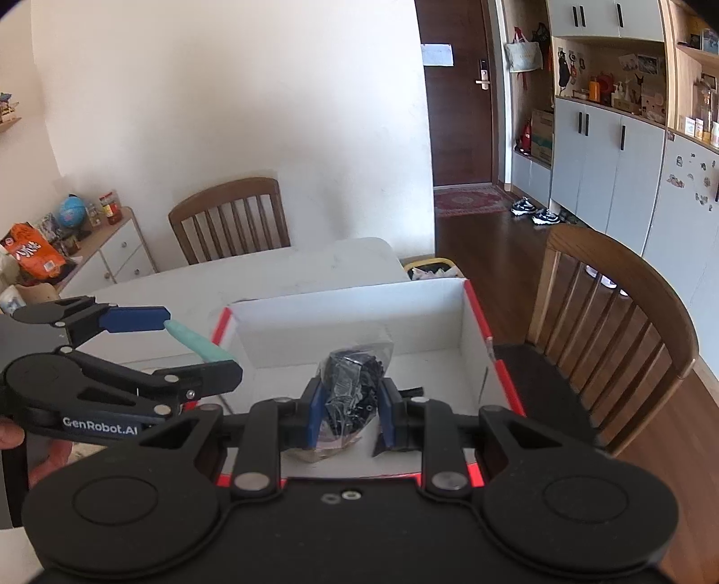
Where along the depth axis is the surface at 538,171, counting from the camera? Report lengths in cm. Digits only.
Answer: 222.1
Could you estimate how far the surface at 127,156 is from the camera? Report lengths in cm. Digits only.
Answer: 105.6
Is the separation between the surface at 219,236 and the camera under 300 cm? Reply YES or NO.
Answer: YES
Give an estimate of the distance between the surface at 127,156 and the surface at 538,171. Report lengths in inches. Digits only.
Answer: 107.3
